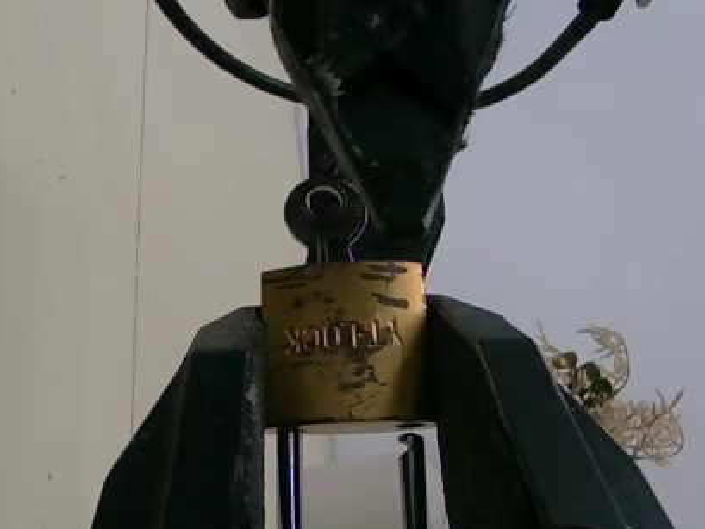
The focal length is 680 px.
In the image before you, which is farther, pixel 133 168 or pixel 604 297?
pixel 604 297

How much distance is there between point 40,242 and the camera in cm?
23.9

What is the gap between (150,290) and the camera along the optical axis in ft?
1.048

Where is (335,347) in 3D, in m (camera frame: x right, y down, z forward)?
(-0.002, 0.011, 0.092)

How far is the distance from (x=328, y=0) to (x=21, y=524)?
192mm

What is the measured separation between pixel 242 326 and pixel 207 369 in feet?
0.053

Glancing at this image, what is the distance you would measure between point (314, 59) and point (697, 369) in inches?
24.86

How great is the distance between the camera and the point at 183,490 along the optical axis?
62mm

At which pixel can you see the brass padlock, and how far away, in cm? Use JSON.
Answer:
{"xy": [343, 342], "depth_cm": 9.2}

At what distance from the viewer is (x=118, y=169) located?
313 millimetres

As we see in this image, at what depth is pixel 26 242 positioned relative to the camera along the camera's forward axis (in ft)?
0.757

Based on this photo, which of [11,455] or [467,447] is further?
[11,455]

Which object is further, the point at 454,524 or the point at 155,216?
the point at 155,216

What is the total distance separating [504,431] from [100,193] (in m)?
0.262

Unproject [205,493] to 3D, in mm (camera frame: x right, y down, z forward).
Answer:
(-14, 21, 62)

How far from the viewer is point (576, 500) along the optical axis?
63 mm

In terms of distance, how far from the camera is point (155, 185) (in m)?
0.350

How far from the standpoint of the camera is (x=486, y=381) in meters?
0.073
